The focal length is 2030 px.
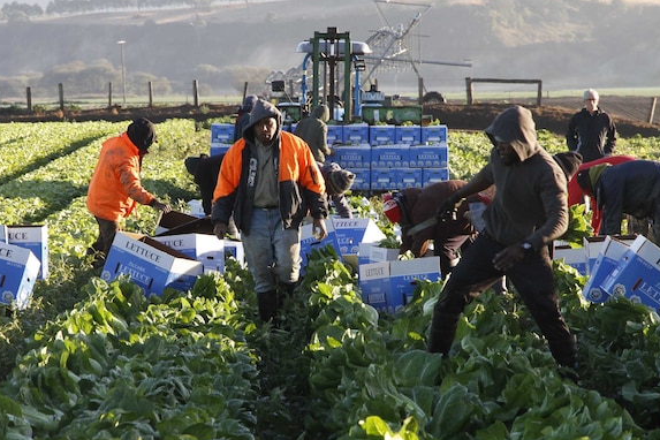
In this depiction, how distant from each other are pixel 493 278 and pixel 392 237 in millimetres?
8138

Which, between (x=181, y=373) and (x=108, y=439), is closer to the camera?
(x=108, y=439)

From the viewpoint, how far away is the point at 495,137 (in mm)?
11488

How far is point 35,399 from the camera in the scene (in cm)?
1012

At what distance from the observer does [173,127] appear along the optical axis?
5799 centimetres

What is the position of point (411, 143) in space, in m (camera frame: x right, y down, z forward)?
(1.29, -1.21, 32.17)

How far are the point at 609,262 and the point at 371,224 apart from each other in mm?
4682

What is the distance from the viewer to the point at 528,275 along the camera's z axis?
11774 mm

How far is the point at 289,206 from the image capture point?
1466 cm

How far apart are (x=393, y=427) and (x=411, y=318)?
4336mm

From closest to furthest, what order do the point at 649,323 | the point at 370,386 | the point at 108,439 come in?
the point at 108,439 < the point at 370,386 < the point at 649,323

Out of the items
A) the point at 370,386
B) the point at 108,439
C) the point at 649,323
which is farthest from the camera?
the point at 649,323

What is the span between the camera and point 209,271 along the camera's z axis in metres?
15.9

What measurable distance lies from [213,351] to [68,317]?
1255 millimetres

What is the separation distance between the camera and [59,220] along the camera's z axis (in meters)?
23.2

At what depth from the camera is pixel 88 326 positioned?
1245cm

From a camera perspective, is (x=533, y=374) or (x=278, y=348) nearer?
(x=533, y=374)

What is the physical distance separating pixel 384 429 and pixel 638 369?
392 cm

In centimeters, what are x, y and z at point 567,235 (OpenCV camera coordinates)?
(223, 15, 1919)

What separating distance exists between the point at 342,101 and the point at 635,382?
24.9 meters

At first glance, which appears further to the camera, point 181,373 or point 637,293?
point 637,293

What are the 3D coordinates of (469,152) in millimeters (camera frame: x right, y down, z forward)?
(3104, -1501, 45366)

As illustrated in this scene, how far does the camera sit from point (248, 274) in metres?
17.2
